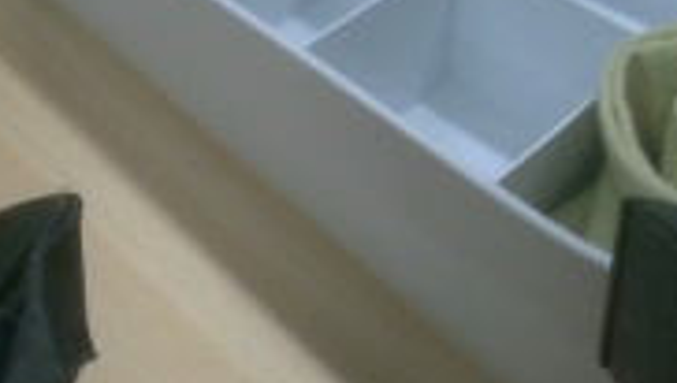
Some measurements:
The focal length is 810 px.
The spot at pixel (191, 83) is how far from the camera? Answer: I'd say 23.5 centimetres.
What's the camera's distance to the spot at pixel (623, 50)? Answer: Its depth is about 18.6 centimetres.
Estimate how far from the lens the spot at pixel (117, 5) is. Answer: The camera is 24.0 centimetres from the spot at pixel (117, 5).
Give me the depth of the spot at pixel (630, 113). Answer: Estimated at 18.9 centimetres.
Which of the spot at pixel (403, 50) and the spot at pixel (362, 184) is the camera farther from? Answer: Probably the spot at pixel (403, 50).
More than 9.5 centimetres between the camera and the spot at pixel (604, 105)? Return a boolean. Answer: True
